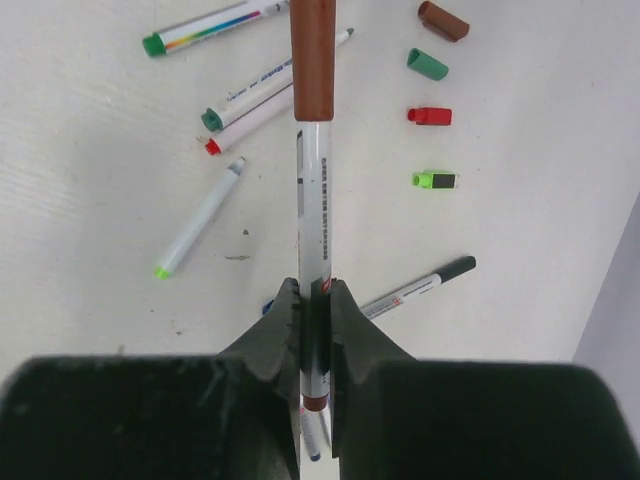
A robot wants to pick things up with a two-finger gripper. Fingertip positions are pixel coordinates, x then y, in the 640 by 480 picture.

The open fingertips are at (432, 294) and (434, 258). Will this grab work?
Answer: Yes

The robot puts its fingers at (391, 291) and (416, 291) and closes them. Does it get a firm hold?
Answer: No

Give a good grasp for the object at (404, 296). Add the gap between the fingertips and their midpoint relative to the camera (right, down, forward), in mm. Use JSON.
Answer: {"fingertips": [[423, 264], [426, 297]], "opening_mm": 31, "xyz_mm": [86, 32, 324]}

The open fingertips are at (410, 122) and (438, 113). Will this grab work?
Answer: No

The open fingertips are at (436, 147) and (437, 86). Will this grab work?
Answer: Yes

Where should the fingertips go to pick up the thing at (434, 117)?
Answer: [[424, 140], [426, 92]]

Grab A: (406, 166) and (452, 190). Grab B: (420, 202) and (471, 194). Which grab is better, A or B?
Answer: A

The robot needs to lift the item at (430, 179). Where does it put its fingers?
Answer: [[428, 200], [431, 158]]

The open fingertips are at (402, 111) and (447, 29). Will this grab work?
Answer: No

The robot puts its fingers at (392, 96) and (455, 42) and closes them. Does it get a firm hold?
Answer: No

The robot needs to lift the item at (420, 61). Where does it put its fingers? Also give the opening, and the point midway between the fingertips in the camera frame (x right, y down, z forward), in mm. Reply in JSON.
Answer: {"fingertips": [[418, 89], [431, 44]], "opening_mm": 33, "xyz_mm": [74, -126, 277]}

